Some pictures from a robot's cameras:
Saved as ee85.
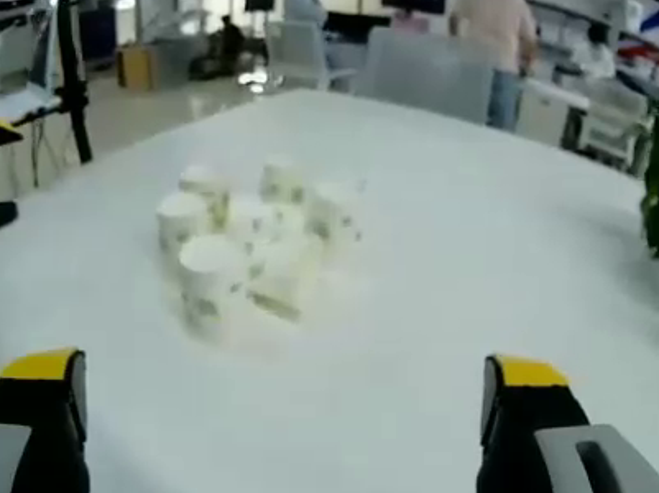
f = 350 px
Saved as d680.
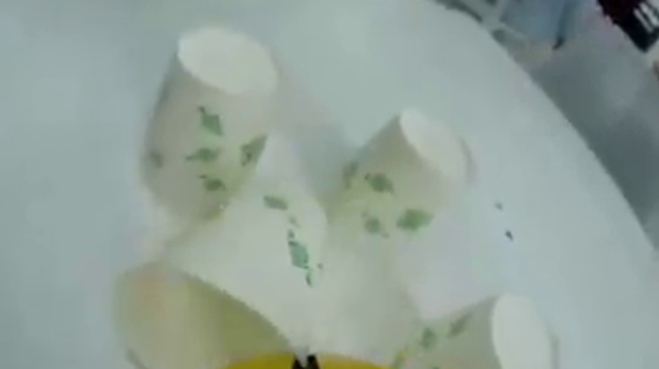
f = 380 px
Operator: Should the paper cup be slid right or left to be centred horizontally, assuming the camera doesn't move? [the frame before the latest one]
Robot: right
